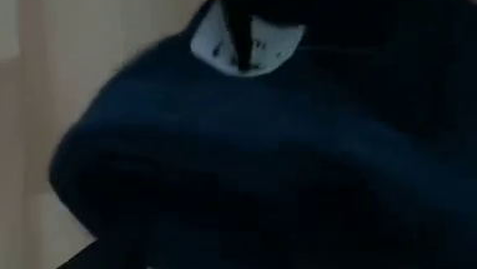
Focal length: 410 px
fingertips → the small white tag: 113 millimeters
